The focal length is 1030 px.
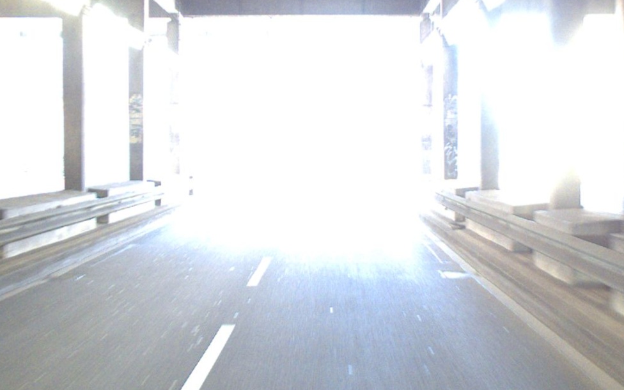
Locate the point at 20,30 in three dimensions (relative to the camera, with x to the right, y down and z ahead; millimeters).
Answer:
(-10802, -5833, 38552)

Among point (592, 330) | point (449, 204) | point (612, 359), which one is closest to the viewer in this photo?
point (612, 359)

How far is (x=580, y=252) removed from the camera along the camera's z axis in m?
10.1

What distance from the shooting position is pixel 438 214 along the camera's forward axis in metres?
22.7

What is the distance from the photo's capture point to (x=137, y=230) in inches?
804

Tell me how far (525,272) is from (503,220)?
2.51 meters

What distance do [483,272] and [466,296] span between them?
8.32 feet

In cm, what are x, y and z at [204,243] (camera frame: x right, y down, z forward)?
(-189, 81, 1827)

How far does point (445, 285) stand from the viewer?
40.8 feet

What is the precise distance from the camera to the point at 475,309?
35.0 feet

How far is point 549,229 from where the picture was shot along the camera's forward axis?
11279 millimetres

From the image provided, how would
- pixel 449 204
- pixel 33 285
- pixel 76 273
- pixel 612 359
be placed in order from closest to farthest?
pixel 612 359 → pixel 33 285 → pixel 76 273 → pixel 449 204

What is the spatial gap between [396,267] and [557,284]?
3.93m

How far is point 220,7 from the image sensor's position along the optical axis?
32.8 m

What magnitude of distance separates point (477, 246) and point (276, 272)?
3295 millimetres

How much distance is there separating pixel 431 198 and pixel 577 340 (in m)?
16.0

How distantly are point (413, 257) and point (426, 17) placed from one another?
56.5 feet

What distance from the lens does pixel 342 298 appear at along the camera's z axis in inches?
444

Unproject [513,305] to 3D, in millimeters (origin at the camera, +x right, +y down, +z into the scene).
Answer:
(2118, 1107, 10832)

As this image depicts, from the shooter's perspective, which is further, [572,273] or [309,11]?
[309,11]

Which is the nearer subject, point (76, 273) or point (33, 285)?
point (33, 285)

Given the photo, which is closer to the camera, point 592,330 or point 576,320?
point 592,330

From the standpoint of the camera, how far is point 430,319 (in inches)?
386
